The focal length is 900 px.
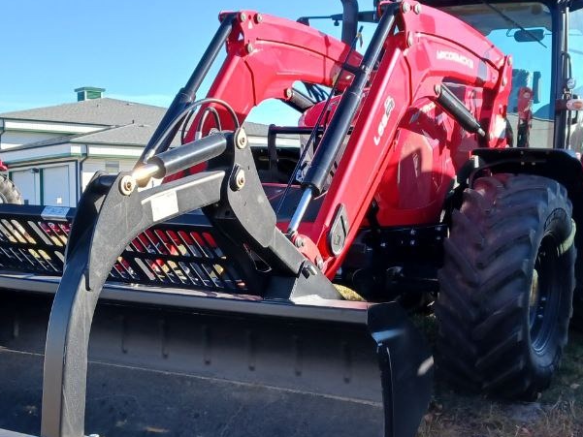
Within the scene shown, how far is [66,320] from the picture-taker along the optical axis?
7.64ft

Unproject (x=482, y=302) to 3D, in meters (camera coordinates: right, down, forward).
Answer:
(0.88, 0.39, 4.12)

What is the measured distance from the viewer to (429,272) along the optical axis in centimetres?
534

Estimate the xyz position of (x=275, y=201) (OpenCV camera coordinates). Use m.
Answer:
(-0.08, -0.08, 4.21)

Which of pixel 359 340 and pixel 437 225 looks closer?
pixel 359 340

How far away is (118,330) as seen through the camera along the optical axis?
420cm

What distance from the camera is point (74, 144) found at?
2711 cm

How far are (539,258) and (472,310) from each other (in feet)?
3.02

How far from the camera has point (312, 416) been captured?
3.60 meters

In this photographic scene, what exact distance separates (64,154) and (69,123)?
279 inches

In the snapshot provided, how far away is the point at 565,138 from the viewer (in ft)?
19.1

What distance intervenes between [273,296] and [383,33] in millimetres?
1461

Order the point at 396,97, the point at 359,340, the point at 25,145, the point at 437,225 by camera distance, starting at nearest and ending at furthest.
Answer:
the point at 359,340 → the point at 396,97 → the point at 437,225 → the point at 25,145

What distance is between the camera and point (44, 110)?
35921 millimetres

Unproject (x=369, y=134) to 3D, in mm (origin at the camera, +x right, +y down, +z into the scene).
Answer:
(346, -373, 4010)

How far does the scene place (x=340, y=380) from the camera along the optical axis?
3.61 metres

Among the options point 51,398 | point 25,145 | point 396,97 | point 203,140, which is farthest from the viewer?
point 25,145

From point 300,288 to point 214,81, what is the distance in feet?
4.98

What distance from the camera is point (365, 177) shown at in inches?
159

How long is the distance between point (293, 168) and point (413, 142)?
719 millimetres

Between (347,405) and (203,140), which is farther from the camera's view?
(347,405)

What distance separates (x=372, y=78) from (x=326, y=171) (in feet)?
1.87

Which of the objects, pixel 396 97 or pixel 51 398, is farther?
pixel 396 97
